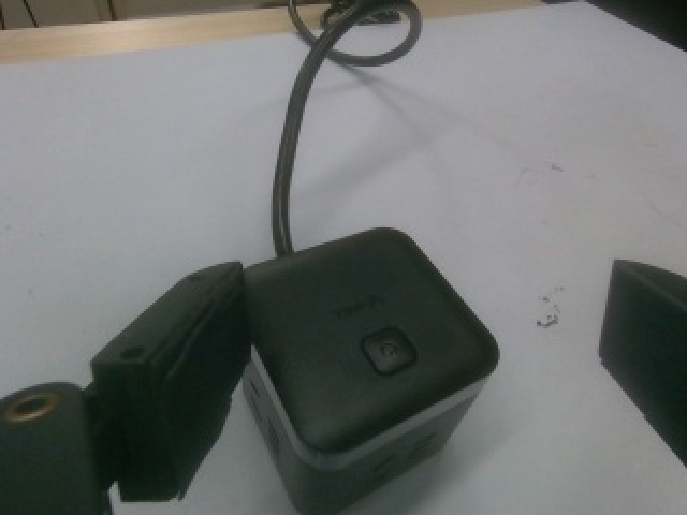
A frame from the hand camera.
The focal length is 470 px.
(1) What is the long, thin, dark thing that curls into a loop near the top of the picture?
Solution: A power cord
(2) Of the cube seen at [372, 355] and point [670, 116], which lies nearer to the camera? Reply in plain English.
Solution: It's the cube seen at [372, 355].
(3) Determine whether point [535, 335] is positioned farther from the camera than point [492, 479].
Solution: yep
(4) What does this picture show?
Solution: A black cube-shaped power strip with a cord sits on a white surface between the dark fingers of a gripper.
(5) How far away from the viewer does point [527, 352] sit in centimetres? Reply in plain English.
Solution: Estimated at 19.3 centimeters.
(6) Length of the straight line joining the cube seen at [372, 355] and point [207, 243] in centimetres? Reply in plain English.
Solution: Around 12.6 centimeters.
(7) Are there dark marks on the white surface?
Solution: Yes, there are a few small dark marks on the right side of the white surface.
